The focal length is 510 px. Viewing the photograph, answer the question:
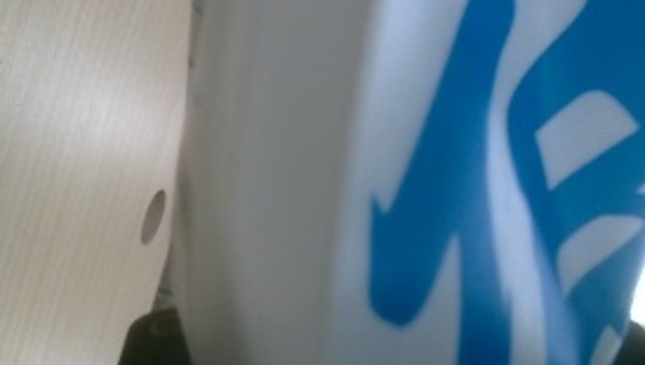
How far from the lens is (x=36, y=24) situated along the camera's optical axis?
19.9cm

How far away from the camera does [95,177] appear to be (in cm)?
28.7

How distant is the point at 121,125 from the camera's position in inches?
11.97

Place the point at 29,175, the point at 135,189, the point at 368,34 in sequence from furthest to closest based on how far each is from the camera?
the point at 135,189, the point at 29,175, the point at 368,34

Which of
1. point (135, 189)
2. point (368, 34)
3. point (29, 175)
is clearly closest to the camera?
point (368, 34)

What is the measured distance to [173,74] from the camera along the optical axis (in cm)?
37.3

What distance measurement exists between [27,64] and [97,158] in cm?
9.1

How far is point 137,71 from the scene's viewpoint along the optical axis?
1.020ft

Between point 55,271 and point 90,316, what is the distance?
0.08 metres

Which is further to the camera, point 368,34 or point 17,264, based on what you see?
point 17,264

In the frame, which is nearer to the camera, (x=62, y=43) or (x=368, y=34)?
(x=368, y=34)

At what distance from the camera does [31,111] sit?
0.691 ft

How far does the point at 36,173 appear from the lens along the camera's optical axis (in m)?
0.23

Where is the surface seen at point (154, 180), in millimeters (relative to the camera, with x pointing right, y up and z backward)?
(-131, 2, -393)

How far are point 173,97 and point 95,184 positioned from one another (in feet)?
0.39

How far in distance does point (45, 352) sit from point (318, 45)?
11.74 inches

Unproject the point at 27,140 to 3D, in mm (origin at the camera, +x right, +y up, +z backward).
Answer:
(-124, 18, -212)

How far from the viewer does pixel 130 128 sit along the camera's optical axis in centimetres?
32.2

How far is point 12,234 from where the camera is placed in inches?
8.56

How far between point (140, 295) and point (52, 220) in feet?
0.66

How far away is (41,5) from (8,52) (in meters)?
0.03

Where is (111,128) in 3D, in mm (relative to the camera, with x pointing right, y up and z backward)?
(-122, 31, -293)
